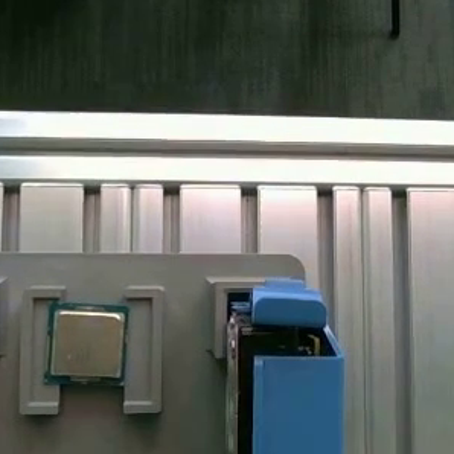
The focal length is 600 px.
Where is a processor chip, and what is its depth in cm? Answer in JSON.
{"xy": [86, 334], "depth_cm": 27.7}
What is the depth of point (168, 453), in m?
0.286
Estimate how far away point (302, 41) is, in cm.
117.8
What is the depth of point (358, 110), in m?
1.179
